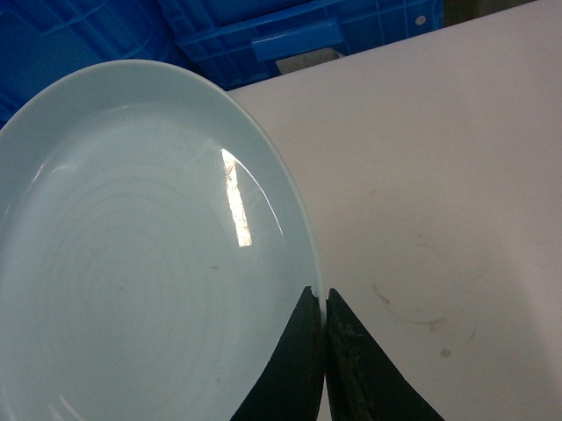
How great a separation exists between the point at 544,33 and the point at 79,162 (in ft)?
1.269

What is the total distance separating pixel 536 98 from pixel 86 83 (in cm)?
32.5

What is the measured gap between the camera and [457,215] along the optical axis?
0.869 feet

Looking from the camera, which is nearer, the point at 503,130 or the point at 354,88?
the point at 503,130

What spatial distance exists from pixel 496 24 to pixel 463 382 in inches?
12.94

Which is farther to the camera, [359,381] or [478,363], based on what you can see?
[478,363]

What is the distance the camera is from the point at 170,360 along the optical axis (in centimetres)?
12.6

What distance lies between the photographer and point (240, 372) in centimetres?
11.6

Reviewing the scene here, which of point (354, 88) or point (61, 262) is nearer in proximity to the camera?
point (61, 262)

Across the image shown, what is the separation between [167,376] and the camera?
12.6cm

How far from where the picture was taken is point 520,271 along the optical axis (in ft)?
0.763

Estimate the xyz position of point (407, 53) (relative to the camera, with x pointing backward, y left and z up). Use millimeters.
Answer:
(-362, -125, 173)

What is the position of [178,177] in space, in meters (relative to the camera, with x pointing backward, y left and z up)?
(-0.132, 0.040, 0.016)

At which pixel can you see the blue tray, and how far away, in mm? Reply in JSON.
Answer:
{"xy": [303, 37], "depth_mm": 399}

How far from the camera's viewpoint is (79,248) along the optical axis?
5.78 inches

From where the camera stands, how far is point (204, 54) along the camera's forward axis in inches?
17.75

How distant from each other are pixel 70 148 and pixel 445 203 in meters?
0.249

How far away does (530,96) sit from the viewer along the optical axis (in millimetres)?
291
